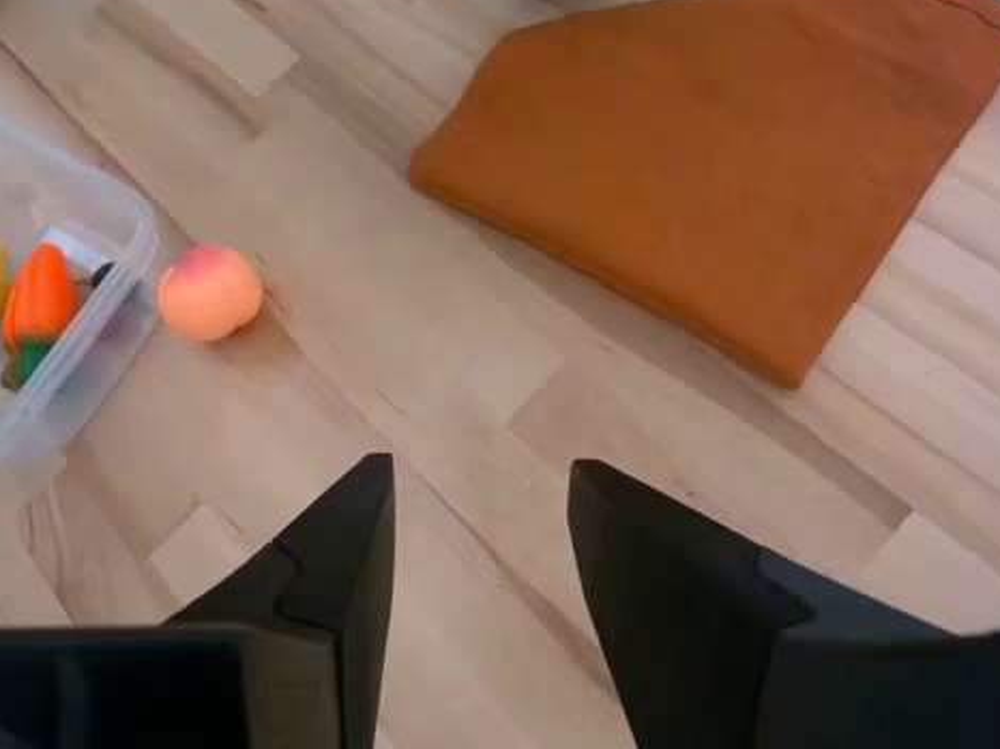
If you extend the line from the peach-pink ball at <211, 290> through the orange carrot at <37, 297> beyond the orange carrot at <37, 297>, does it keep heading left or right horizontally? left
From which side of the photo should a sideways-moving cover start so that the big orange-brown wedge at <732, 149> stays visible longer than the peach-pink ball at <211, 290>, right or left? left
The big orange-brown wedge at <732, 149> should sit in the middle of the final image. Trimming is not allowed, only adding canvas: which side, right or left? right
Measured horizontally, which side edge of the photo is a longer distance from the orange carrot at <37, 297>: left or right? right
